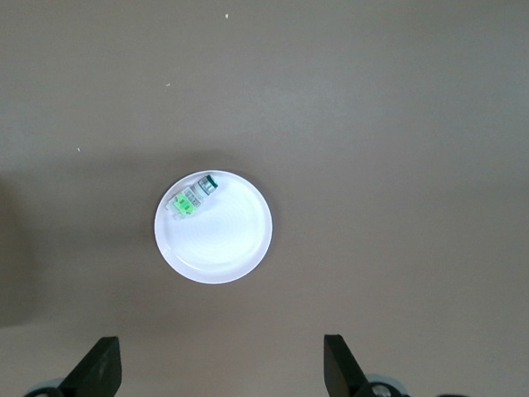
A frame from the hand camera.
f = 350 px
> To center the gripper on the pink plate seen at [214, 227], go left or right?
Left
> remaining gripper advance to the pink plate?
401 mm
